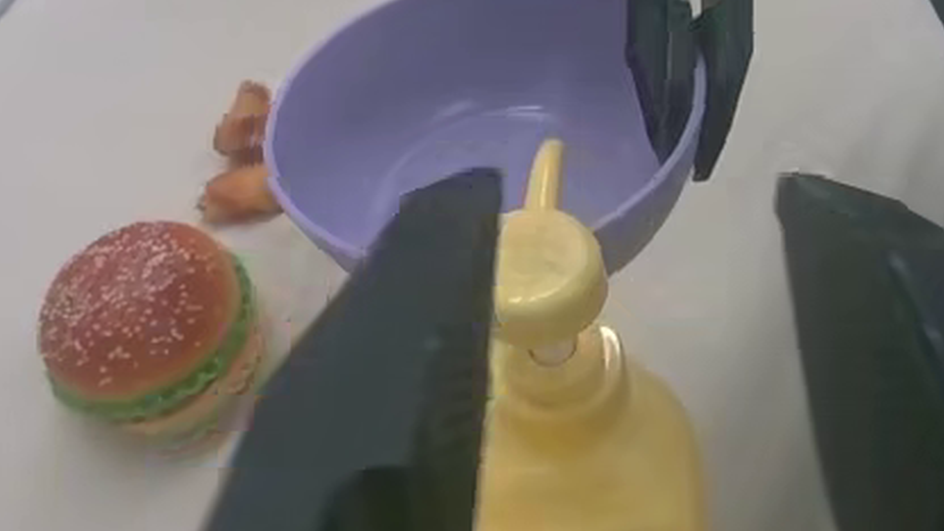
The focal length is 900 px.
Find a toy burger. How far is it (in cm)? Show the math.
Pixel: (139, 327)
Opposite edges: (111, 424), (199, 229)
Size in the image = √((199 − 111)² + (424 − 229)²) = 214 px
True size ≈ 8.9 cm
Depth = focal length × true size / size in the image = 900 × 8.9 / 214 = 37.4 cm
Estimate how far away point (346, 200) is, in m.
0.28
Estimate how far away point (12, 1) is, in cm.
69.7
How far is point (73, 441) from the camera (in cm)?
40.2
